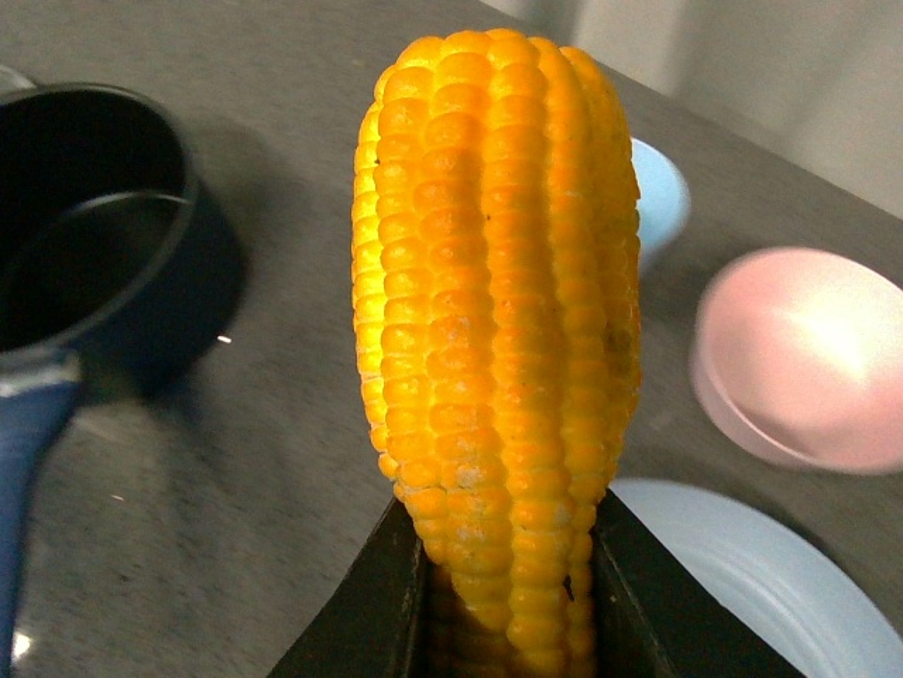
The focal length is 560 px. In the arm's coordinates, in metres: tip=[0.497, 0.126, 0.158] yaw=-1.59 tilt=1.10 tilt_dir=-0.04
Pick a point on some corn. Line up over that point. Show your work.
Corn: pixel (494, 324)
Going straight down, the gripper lands at: (495, 471)
Error right in the picture: about -0.004 m
Error up in the picture: about 0.007 m
Picture right, in the arm's axes = (cos(yaw), sin(yaw)) = (cos(-1.59), sin(-1.59)) = (-0.019, -1.000)
Picture up, in the arm's axes = (-sin(yaw), cos(yaw)) = (1.000, -0.019)
Move = error right * picture right + error up * picture up = -0.004 * (-0.019, -1.000) + 0.007 * (1.000, -0.019) = (0.007, 0.004) m
New position = tip + move = (0.497, 0.126) + (0.007, 0.004) = (0.504, 0.130) m
Distance to move = sqrt(0.007^2 + 0.004^2) = 0.008 m
Already lined up (within 0.02 m)? 0.008 < 0.02, so yes
